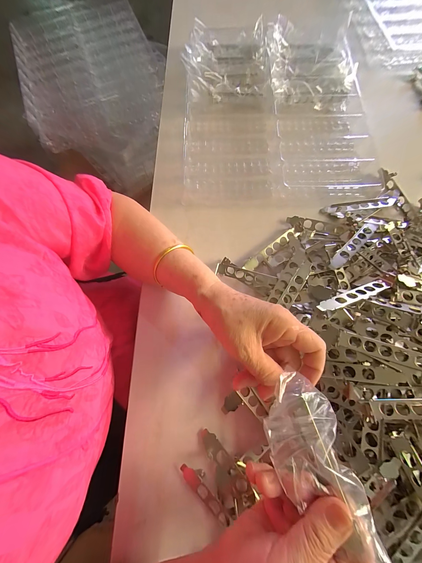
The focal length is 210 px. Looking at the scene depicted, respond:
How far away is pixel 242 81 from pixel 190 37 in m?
0.138

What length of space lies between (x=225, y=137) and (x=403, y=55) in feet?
1.461

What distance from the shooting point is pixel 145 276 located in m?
0.302

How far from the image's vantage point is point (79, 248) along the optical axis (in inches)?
10.62

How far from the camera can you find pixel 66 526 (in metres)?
0.173

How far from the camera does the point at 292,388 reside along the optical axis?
0.186 m

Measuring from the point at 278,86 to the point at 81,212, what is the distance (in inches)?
16.70

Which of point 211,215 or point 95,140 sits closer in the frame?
point 211,215

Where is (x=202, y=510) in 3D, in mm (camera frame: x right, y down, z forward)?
(-11, 273, 254)

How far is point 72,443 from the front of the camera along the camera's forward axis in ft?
0.613

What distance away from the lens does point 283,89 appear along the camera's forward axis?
399 mm

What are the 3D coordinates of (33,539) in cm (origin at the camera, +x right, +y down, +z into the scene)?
(-12.4, 18.1, 15.0)

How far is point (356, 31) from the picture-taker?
49.8 cm

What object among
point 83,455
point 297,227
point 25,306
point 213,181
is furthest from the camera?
point 213,181

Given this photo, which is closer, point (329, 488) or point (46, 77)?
point (329, 488)

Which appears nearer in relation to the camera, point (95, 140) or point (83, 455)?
point (83, 455)

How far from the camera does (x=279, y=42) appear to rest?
421 millimetres

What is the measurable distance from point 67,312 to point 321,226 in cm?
37.2

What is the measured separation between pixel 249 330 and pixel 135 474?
0.245m

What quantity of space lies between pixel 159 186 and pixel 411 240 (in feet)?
1.378

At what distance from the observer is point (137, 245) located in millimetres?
280

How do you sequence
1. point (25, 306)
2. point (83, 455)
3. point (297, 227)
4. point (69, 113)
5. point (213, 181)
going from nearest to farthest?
point (25, 306) < point (83, 455) < point (297, 227) < point (213, 181) < point (69, 113)

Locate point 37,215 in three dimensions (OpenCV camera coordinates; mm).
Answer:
(-168, -64, 206)
